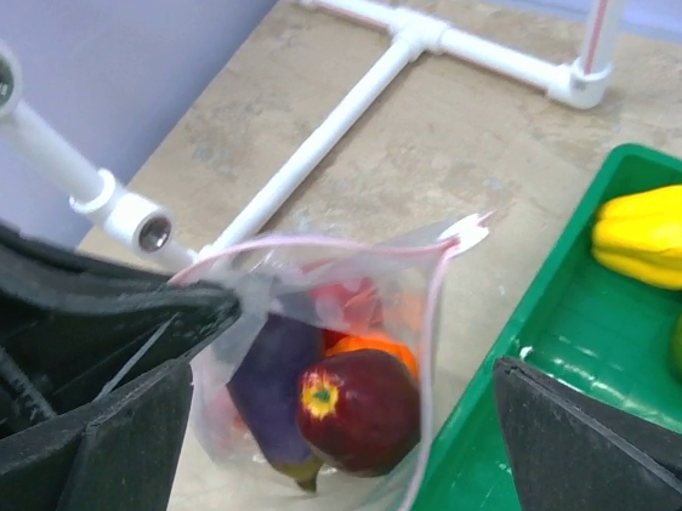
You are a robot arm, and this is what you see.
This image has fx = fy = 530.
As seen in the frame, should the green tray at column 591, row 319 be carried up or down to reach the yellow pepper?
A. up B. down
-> A
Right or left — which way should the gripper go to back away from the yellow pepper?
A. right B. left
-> B
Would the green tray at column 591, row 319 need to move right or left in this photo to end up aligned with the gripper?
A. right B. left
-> B
